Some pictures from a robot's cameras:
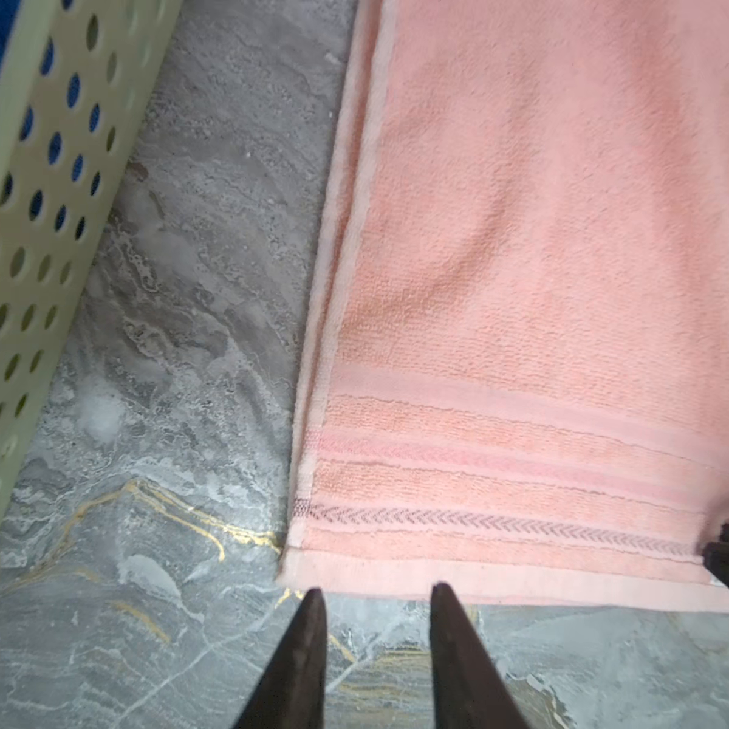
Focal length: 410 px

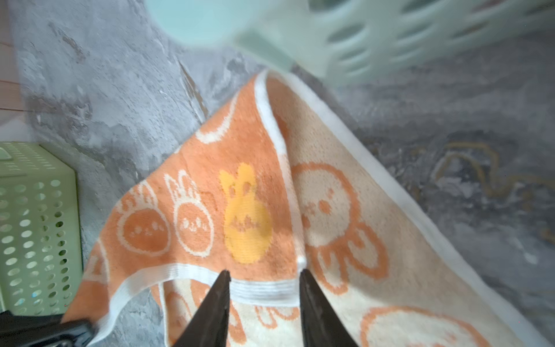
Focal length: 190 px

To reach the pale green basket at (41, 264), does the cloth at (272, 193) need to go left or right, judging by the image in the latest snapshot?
left

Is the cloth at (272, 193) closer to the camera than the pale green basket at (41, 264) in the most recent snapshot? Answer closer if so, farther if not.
closer

